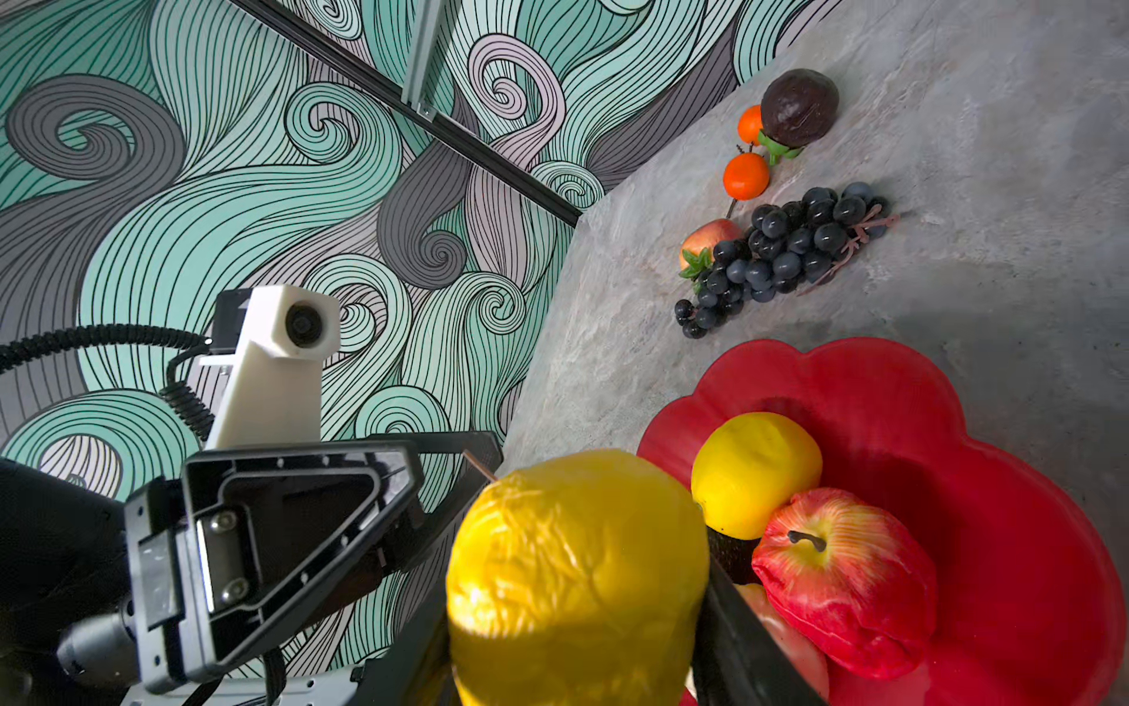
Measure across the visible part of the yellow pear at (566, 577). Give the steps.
Physical size ≈ 4.8 cm
Edges: (447, 577), (707, 577)
Size in the image = 707 − 447 = 260 px
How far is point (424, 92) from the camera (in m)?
0.73
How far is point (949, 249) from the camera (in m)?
0.24
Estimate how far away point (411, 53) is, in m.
0.65
